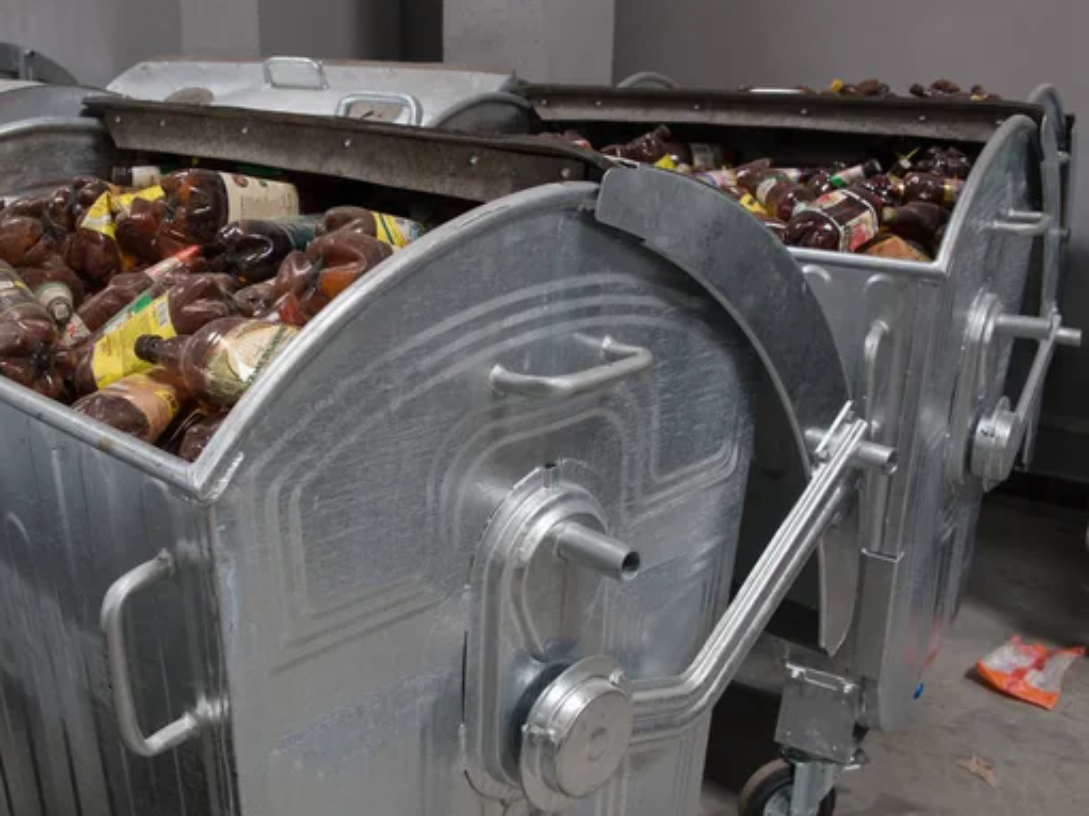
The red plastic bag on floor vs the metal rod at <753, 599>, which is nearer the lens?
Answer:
The metal rod.
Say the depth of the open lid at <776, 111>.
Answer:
Approximately 10.9 ft.
